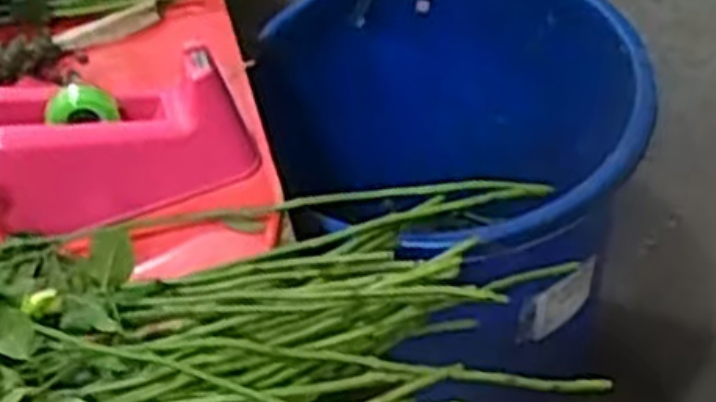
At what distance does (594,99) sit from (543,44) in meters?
0.103

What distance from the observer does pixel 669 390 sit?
158.7 centimetres

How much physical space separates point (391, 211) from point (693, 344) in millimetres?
924

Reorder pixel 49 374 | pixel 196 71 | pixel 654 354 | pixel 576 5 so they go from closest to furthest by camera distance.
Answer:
pixel 49 374 < pixel 196 71 < pixel 576 5 < pixel 654 354

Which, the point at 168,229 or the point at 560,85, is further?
the point at 560,85

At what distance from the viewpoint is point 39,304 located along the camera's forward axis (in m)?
0.739

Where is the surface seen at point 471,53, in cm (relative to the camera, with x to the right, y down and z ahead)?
(16.0, -20.7, 153.9)

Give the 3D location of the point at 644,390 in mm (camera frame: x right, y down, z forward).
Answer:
(421, 278, 1586)

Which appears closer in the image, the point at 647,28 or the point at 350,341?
the point at 350,341

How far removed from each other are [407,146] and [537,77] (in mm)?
249

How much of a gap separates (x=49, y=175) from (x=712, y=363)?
111.6cm

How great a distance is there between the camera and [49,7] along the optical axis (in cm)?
105.4

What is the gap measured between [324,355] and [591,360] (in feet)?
3.174

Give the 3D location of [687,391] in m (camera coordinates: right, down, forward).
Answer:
(0.483, 0.280, 1.580)

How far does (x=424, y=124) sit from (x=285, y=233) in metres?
0.820

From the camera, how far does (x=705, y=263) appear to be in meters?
1.704

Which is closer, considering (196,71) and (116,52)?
(196,71)

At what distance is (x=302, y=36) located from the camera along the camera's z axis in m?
1.532

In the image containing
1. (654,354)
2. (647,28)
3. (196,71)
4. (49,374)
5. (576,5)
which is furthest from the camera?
(647,28)

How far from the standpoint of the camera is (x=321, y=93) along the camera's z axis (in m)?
1.607

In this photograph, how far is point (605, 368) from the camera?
1.612 metres

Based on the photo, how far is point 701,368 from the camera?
1608 mm

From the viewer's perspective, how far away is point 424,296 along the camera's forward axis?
72.7 centimetres
